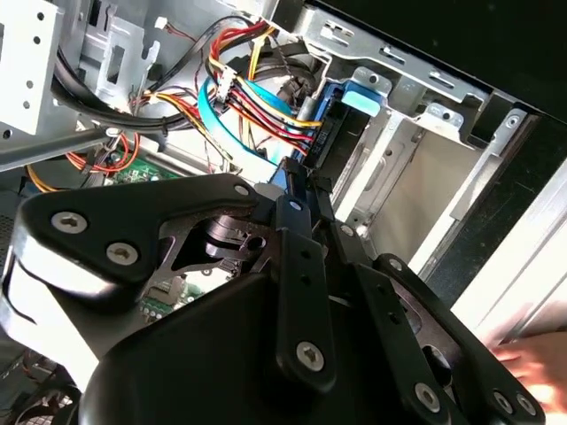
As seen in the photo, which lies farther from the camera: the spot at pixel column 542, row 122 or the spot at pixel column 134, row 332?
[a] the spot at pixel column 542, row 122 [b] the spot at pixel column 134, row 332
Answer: [a] the spot at pixel column 542, row 122
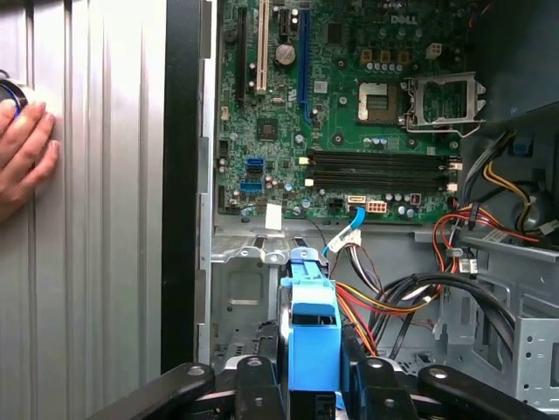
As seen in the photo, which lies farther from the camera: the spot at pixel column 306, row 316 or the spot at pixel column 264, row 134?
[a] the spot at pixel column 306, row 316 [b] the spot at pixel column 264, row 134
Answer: [b] the spot at pixel column 264, row 134
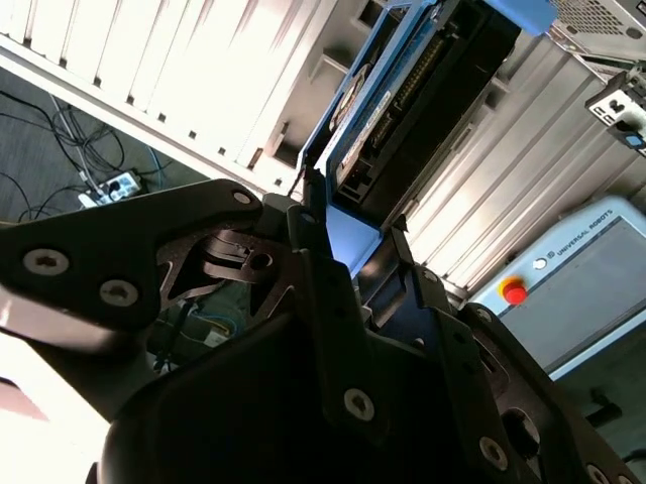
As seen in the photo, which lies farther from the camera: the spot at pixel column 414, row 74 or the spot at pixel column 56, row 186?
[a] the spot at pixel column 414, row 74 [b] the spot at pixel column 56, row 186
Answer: [b] the spot at pixel column 56, row 186
